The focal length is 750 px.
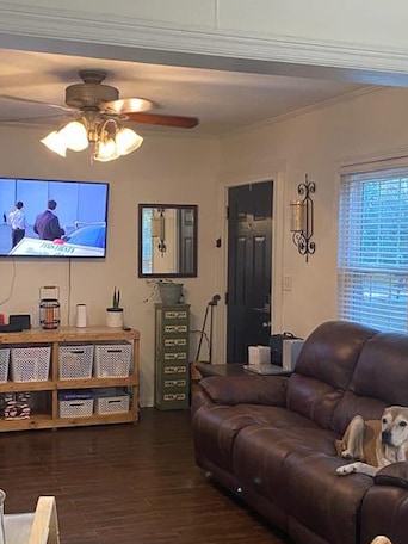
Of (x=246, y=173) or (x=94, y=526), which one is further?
(x=246, y=173)

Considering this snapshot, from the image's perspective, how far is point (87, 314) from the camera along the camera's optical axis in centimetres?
689

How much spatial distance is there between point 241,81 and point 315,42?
2637 millimetres

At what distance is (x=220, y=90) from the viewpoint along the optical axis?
517cm

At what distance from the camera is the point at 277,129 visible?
6.31 m

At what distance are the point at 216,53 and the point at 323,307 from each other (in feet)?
12.0

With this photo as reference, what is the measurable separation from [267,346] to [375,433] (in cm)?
255

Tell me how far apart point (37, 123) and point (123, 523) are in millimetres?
3755

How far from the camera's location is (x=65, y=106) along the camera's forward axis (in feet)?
17.3

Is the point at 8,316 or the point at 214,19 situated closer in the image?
the point at 214,19

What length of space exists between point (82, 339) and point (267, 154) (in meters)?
2.22

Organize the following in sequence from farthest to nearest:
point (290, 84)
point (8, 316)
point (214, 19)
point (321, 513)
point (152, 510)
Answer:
point (8, 316) > point (290, 84) > point (152, 510) > point (321, 513) > point (214, 19)

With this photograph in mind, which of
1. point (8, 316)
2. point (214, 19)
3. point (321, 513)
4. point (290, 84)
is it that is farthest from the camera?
point (8, 316)

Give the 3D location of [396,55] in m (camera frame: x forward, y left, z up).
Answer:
(2.45, -0.61, 0.68)

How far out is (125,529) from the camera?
397 cm

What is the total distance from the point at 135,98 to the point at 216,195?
2.66 metres

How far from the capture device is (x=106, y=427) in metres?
6.34

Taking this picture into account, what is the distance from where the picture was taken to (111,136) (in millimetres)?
4570

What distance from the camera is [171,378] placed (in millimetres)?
7023

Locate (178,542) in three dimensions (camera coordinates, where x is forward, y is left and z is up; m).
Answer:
(3.82, 0.13, -1.40)

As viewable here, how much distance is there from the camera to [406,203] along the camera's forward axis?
4.90m

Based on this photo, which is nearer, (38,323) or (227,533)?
(227,533)

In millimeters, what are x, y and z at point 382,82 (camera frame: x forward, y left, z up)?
(2625, -601, 638)
